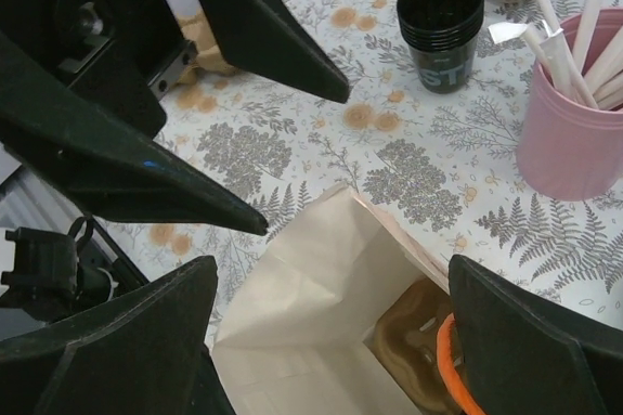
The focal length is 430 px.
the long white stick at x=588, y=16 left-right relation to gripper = right
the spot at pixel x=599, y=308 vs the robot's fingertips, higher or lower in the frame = lower
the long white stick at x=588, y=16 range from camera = 13.4in
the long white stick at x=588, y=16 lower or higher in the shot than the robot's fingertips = higher
